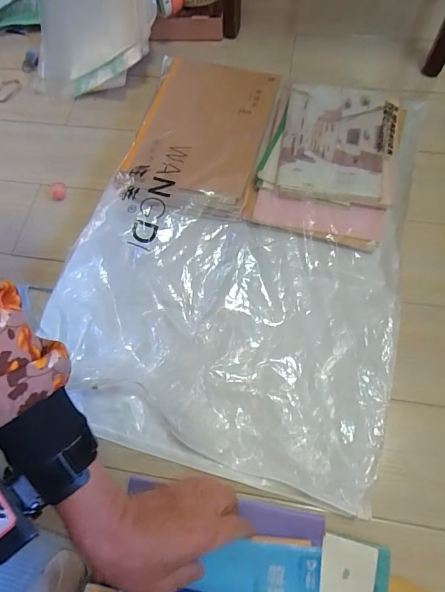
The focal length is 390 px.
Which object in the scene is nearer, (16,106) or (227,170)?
(227,170)

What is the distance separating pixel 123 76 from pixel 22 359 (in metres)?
0.575

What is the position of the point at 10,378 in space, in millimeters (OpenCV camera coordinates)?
(-149, 58, 276)

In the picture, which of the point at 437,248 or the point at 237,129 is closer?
the point at 437,248

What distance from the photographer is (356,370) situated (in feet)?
1.532

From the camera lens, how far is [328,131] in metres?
0.595

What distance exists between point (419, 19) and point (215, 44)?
1.935 feet

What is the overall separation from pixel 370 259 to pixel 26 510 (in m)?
0.473

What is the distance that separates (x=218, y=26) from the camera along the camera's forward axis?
727mm

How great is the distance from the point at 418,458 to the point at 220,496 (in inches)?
9.53

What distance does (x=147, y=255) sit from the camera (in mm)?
507

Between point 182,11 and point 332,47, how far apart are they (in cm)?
28.8

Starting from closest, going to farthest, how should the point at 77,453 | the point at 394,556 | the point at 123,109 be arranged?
the point at 77,453
the point at 394,556
the point at 123,109

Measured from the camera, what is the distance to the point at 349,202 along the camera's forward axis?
21.81 inches

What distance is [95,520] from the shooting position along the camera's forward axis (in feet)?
0.962

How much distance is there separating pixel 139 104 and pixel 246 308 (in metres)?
0.423

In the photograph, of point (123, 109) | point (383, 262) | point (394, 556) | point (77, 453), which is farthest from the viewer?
point (123, 109)

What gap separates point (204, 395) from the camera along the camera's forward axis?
1.562 feet

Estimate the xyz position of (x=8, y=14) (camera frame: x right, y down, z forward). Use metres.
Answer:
(-0.418, -0.549, 0.765)

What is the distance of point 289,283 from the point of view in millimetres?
533

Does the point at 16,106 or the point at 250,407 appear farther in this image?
the point at 16,106

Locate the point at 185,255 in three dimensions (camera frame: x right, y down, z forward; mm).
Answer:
(-49, -53, 513)

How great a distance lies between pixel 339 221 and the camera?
1.812 feet
